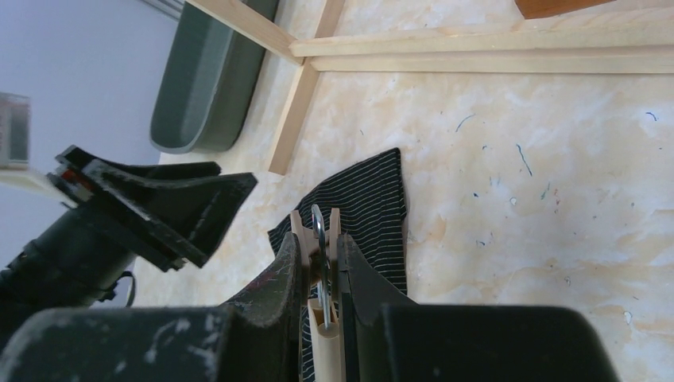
With the spot at (45, 281) set to zero depth, the spot at (105, 22) sits at 49 cm.
The segment joining the spot at (331, 133) and the underwear near (372, 199) has a length of 10 cm.
Of the spot at (124, 77) and the underwear near (372, 199), the one in front from the camera's view is the underwear near (372, 199).
The spot at (386, 192) sits 30 cm from the camera.
Relative to the camera, the spot at (331, 133) is deeper than the spot at (616, 98) by 17 cm.
The range from the camera to the spot at (123, 28) is 72 cm.
The distance from the spot at (123, 28) to the spot at (45, 281) is 71 cm.
